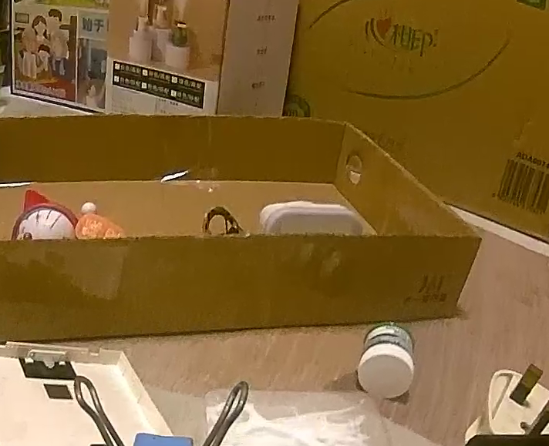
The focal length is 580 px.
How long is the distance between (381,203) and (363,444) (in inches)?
10.62

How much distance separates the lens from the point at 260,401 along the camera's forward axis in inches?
9.80

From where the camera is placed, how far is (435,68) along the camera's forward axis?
1.741 feet

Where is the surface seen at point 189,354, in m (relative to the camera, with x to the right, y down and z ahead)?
(-0.046, 0.071, 0.303)

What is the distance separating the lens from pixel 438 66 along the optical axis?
529 mm

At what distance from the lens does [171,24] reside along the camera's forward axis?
1.562 feet

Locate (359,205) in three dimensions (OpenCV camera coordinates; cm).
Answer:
(7.6, -1.7, 50.7)

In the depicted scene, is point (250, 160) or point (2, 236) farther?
point (250, 160)

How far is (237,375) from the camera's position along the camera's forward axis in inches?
11.63

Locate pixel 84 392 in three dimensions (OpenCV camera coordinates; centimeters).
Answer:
(-8.8, 7.8, 24.8)

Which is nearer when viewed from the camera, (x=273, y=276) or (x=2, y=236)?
(x=273, y=276)

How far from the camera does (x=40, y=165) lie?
1.456ft

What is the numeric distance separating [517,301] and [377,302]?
0.151m

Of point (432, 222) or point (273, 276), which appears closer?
point (273, 276)

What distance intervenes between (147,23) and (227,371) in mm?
332

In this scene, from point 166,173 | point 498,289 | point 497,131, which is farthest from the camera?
point 497,131

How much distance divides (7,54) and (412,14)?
0.491 m

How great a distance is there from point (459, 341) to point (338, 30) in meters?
0.332

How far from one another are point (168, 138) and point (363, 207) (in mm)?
176

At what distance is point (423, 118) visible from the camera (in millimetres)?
554

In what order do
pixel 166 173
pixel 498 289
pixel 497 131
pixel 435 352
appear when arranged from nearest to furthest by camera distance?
pixel 435 352
pixel 498 289
pixel 166 173
pixel 497 131

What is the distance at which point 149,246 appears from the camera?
279 millimetres

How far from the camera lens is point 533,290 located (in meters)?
0.451
